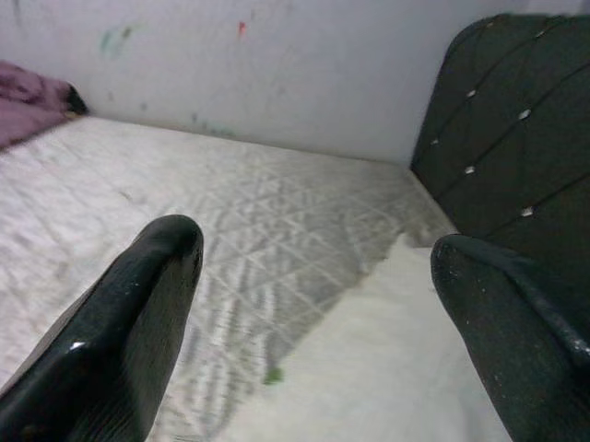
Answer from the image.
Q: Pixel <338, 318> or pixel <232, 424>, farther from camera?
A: I think pixel <338, 318>.
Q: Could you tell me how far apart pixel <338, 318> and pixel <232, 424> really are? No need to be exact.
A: ~18 cm
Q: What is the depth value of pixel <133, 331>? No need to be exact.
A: Estimated at 6 cm.
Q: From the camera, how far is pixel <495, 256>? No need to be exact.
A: 8 cm from the camera.
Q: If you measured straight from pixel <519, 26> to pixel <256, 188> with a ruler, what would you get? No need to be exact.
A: I'd say 79 cm.
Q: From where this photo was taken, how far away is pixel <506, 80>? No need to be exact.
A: Depth: 91 cm.
